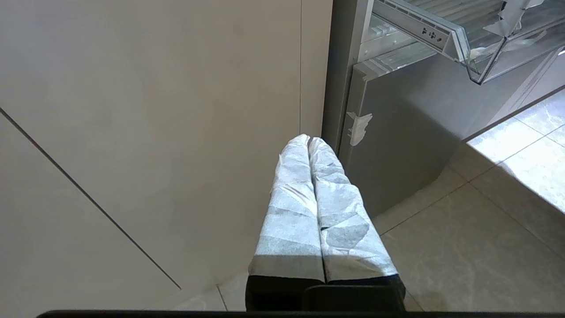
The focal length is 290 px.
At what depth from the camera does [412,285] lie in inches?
42.02

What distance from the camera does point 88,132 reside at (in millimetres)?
459

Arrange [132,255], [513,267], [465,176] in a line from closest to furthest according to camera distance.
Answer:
[132,255] → [513,267] → [465,176]

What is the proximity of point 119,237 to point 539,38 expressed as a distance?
2.933 ft

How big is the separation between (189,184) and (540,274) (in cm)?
128.1

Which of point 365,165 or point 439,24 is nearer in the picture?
point 439,24

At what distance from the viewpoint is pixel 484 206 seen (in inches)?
48.35

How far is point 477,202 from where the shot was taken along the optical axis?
4.064ft

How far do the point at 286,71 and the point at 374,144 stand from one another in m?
0.334

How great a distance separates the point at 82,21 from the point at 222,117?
262 millimetres

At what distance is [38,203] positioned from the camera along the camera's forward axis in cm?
50.6

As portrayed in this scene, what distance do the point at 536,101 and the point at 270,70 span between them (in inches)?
67.96

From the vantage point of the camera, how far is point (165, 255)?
0.813m

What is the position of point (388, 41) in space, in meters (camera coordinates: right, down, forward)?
(0.225, -0.258, 0.618)

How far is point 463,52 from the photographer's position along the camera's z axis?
461mm

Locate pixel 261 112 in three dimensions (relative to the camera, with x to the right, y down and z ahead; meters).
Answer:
(-0.048, -0.103, 0.605)

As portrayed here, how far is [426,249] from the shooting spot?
113.9 centimetres

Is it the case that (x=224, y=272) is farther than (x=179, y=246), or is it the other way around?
(x=224, y=272)

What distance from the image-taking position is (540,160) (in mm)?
1361

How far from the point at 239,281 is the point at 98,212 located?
0.686 meters

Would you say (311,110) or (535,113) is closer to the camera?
(311,110)

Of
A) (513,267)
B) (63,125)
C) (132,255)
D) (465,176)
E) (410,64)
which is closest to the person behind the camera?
(63,125)

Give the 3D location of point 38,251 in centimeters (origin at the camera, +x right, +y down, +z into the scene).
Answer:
(-50.1, 18.3, 58.2)
